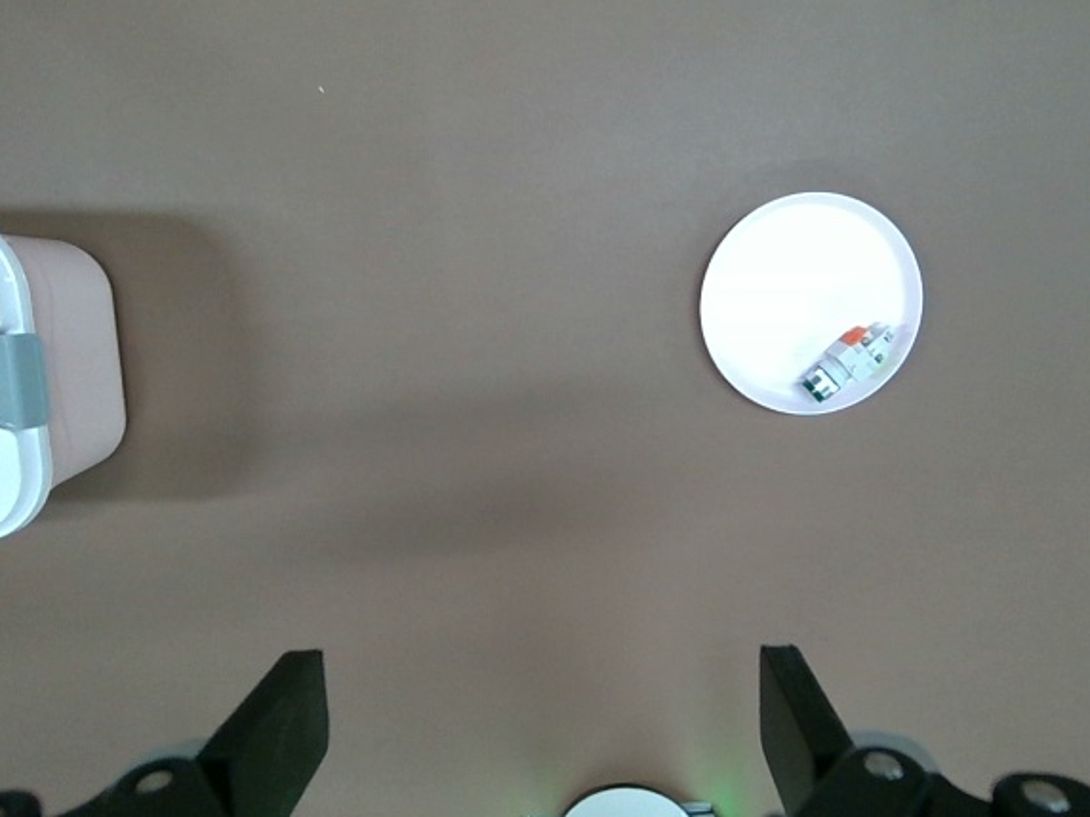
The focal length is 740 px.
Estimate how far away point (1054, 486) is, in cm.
65.3
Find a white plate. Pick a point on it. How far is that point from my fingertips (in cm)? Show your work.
Where the fingertips would meet: at (542, 661), depth ≈ 16.4 cm
White plate: at (812, 265), depth ≈ 61.8 cm
Ahead = object depth − fingertip depth = 61.8 − 16.4 = 45.4 cm
Right of the fingertips ≈ 19.7 cm
Down from the fingertips ≈ -16.7 cm
Distance = √(ahead² + right² + down²) = √(45.4² + 19.7² + (-16.7)²) = 52.2 cm
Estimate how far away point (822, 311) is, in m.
0.624
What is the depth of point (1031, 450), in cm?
64.7
